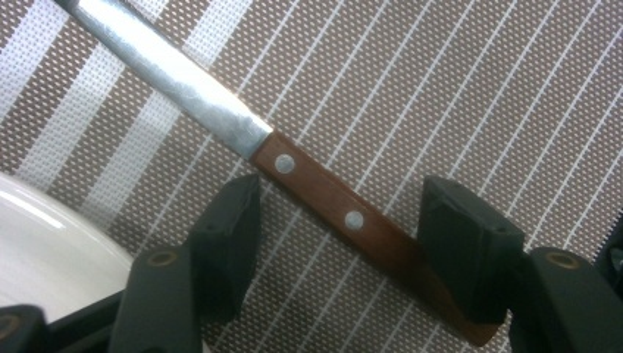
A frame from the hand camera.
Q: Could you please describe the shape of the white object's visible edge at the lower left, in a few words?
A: Smooth and curved
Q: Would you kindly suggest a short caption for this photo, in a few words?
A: Gripper above a wooden-handled knife
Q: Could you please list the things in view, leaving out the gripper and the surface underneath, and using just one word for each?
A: Knife, plate
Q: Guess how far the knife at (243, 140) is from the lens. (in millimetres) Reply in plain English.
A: The distance from the camera to the knife at (243, 140) is 108 mm.
